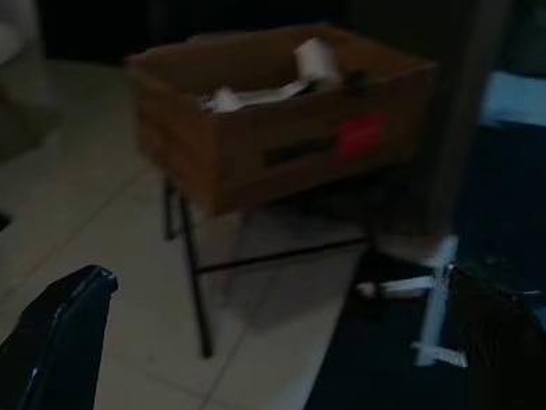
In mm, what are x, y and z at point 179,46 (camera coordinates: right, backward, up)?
(-170, -1029, 290)

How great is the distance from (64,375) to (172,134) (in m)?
0.84

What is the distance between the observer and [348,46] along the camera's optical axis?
1.15m

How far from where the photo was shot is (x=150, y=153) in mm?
981

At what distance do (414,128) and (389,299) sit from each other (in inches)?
17.38

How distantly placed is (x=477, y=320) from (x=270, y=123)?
770 millimetres

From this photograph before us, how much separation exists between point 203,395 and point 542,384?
1.07 m

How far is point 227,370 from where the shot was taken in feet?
3.70

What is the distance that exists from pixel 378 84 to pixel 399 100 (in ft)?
0.22

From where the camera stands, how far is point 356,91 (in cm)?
90.8

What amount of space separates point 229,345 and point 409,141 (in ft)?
1.79

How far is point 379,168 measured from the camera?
3.471 ft

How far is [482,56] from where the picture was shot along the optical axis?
1228mm

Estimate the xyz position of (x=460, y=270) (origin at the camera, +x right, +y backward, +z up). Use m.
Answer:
(0.035, -0.109, -0.012)

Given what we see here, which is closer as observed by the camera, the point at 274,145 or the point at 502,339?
the point at 502,339

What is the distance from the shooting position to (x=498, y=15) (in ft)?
3.86

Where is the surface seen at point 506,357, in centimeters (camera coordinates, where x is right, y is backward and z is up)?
(3.5, -8.7, -2.3)

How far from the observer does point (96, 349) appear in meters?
0.10

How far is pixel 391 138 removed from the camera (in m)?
1.01
